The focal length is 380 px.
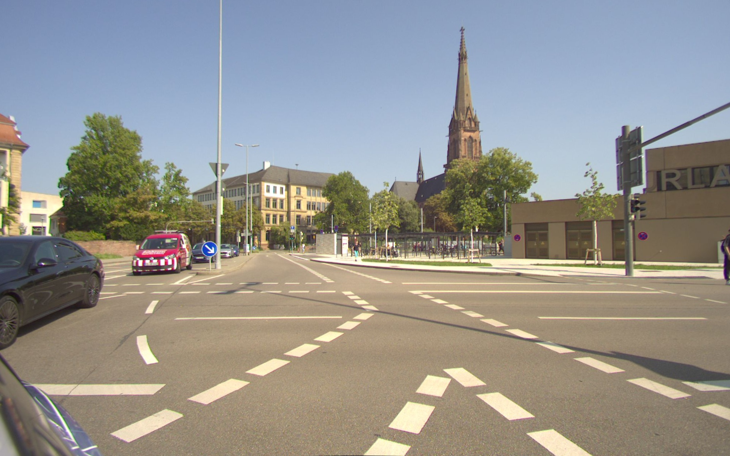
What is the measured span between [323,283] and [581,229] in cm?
2439

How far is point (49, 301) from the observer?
6.19m

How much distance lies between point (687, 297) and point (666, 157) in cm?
2123

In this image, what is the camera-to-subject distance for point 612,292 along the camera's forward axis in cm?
1007

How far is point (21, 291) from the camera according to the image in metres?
5.50

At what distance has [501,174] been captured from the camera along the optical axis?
76.9 metres

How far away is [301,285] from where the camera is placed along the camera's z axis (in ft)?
37.5

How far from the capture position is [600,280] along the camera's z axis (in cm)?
1373

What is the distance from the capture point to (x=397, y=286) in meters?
11.1

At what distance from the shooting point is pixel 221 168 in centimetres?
1662

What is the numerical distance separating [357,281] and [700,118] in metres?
12.4

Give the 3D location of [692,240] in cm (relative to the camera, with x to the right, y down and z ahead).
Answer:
(2124, 85, 2422)

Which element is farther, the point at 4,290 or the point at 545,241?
the point at 545,241

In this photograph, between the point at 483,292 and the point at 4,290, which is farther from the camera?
the point at 483,292

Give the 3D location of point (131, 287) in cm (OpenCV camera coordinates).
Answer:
(-659, 172, 1097)

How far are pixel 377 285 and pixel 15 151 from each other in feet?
214

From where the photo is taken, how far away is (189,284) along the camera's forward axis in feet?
38.7

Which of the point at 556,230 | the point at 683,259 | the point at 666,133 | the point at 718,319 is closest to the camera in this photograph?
the point at 718,319

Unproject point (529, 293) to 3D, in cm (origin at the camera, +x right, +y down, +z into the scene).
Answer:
(436, 166, 973)

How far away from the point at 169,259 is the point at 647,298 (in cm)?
1646

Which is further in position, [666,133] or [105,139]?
[105,139]

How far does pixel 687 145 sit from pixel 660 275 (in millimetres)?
14162

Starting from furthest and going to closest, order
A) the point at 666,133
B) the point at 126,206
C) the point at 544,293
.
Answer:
the point at 126,206
the point at 666,133
the point at 544,293
